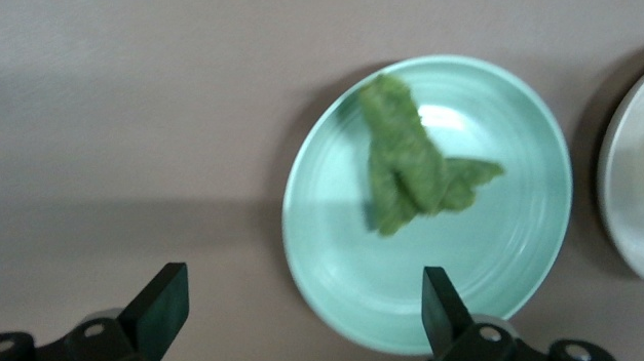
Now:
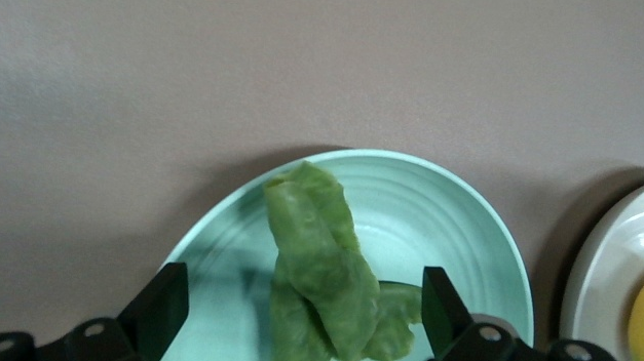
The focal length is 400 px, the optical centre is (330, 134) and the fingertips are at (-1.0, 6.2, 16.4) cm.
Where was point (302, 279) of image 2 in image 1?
[390, 155]
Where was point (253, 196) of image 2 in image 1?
[348, 102]
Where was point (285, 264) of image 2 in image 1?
[377, 146]
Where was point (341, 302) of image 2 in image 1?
[419, 170]
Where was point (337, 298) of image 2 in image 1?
[415, 168]
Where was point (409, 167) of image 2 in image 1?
[459, 68]
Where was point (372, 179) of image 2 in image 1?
[431, 80]
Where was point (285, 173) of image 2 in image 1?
[368, 83]
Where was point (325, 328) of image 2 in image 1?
[410, 191]
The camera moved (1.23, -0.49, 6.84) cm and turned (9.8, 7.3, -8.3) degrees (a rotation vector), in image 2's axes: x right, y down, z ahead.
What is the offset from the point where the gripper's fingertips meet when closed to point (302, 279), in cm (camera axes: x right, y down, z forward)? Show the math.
In image 1: (390, 155)
Lens distortion: small
With the camera's turn undone = (390, 155) rotated by (-9.8, -7.3, 8.3) degrees = (331, 229)
Shift in y = 229 - 279 = -50 px
Pixels from centre = 229 - 134 = 95 px
Depth = (focal length · move down - pixels from centre · move ahead) / shift = (400 · (-0.49) - 95 · 6.84) / (-50) = (-196 - 649.8) / (-50) = -845.8 / (-50) = 16.9 cm
Right of the camera = (x - centre x) · depth / focal length = (302 - 330) · 16.9 / 400 = -1.2 cm
Down from the camera = (y - centre y) · depth / focal length = (279 - 134) · 16.9 / 400 = 6.1 cm
From the fingertips = (right, down, depth) - fingertips = (-1.2, 6.1, 16.9) - (-1.0, 6.2, 16.4) = (-0.2, -0.1, 0.5) cm
Between the fingers? yes
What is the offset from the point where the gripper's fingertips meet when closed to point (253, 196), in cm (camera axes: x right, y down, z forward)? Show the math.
In image 1: (348, 102)
Lens distortion: small
With the camera's turn undone = (348, 102) rotated by (-9.8, -7.3, 8.3) degrees = (296, 170)
Shift in x = 296 - 253 = 43 px
Pixels from centre = 296 - 330 = -34 px
Depth = (focal length · move right - pixels from centre · move ahead) / shift = (400 · 1.23 - (-34) · 6.84) / 43 = (492 - (-232.56)) / 43 = 724.56 / 43 = 16.9 cm
Right of the camera = (x - centre x) · depth / focal length = (253 - 330) · 16.9 / 400 = -3.3 cm
Down from the camera = (y - centre y) · depth / focal length = (196 - 134) · 16.9 / 400 = 2.6 cm
From the fingertips = (right, down, depth) - fingertips = (-3.3, 2.6, 16.9) - (-1.0, 6.2, 16.4) = (-2.3, -3.6, 0.5) cm
Between the fingers? no
